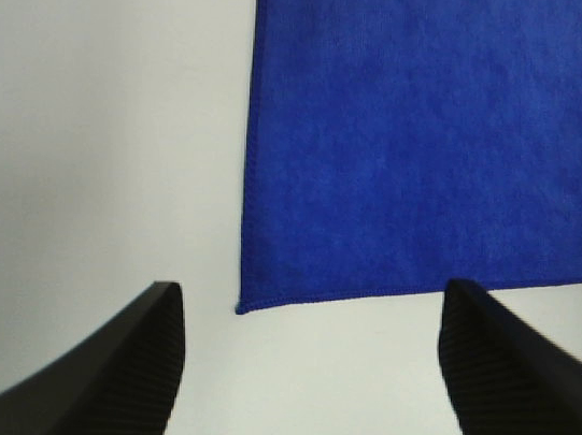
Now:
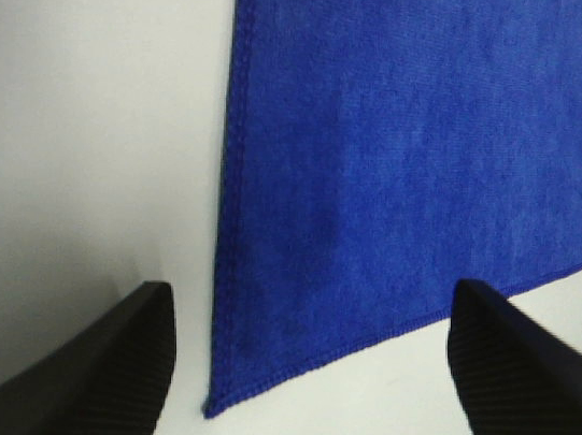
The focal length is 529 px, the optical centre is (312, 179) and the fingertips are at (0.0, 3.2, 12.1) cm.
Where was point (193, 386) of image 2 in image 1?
[228, 293]
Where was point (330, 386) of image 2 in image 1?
[324, 319]
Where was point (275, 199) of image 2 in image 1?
[277, 192]
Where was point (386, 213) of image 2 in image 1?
[361, 210]
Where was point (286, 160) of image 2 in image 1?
[284, 171]
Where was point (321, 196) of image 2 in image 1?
[308, 194]
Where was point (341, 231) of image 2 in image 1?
[325, 217]
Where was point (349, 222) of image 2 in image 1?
[331, 212]
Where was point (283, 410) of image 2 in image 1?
[288, 324]
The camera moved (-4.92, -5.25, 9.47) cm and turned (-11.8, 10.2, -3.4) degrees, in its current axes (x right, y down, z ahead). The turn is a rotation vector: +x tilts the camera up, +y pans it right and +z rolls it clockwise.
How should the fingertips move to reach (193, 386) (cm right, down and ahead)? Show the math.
In image 1: (228, 293)
Lens distortion: small
Corrected for the turn = (228, 293) rotated by (11.8, -10.2, 3.4) degrees = (127, 177)
Disparity in y = 177 - 386 = -209 px
Pixels from centre = 177 - 179 = -2 px
Depth = (focal length * move down - pixels from centre * move ahead) / disparity = (529 * (-5.25) - (-2) * 9.47) / (-209) = (-2777.25 - (-18.94)) / (-209) = -2758.31 / (-209) = 13.2 cm
Right of the camera = (x - centre x) * depth / focal length = (193 - 312) * 13.2 / 529 = -3.0 cm
Down from the camera = (y - centre y) * depth / focal length = (386 - 179) * 13.2 / 529 = 5.2 cm
Offset = (right, down, depth) - fingertips = (-3.0, 5.2, 13.2) - (0.0, 3.2, 12.1) = (-3.0, 2.0, 1.1) cm
Is that point where the fingertips would close? no
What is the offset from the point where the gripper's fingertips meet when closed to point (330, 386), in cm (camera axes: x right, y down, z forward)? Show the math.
In image 1: (324, 319)
Lens distortion: small
Corrected for the turn = (324, 319) rotated by (11.8, -10.2, 3.4) degrees = (225, 205)
Disparity in y = 205 - 386 = -181 px
Pixels from centre = 205 - 179 = 26 px
Depth = (focal length * move down - pixels from centre * move ahead) / disparity = (529 * (-5.25) - 26 * 9.47) / (-181) = (-2777.25 - 246.22) / (-181) = -3023.47 / (-181) = 16.7 cm
Right of the camera = (x - centre x) * depth / focal length = (330 - 312) * 16.7 / 529 = 0.6 cm
Down from the camera = (y - centre y) * depth / focal length = (386 - 179) * 16.7 / 529 = 6.5 cm
Offset = (right, down, depth) - fingertips = (0.6, 6.5, 16.7) - (0.0, 3.2, 12.1) = (0.6, 3.3, 4.6) cm
Is that point where the fingertips would close? no
